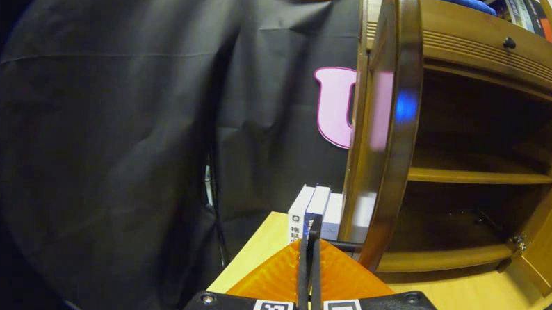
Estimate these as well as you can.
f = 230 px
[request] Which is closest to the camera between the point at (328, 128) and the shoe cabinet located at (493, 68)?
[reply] the shoe cabinet located at (493, 68)
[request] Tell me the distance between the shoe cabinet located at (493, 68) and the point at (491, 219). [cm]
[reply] 60.6 centimetres
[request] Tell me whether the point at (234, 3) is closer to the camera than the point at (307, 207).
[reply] no
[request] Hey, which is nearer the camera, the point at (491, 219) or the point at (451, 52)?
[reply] the point at (451, 52)
